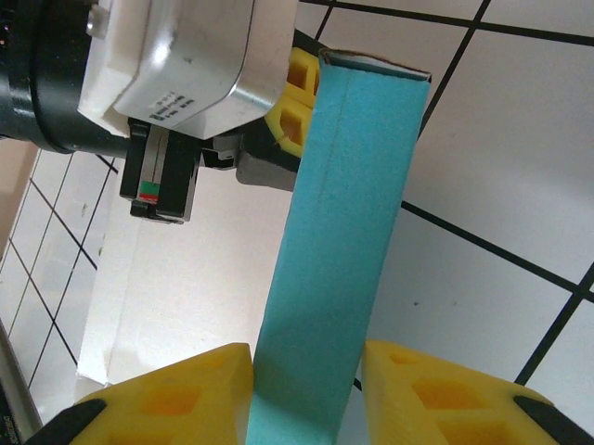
1. Along the viewing direction, how far away is pixel <459, 164> in inches?
~7.4 in
2. Tell me the distance from the viewpoint to pixel <364, 114>. (in inches)
~3.6 in
3. ok so pixel <88, 86> and pixel <37, 179>, which one is further away from the camera in this shot
Pixel <37, 179>
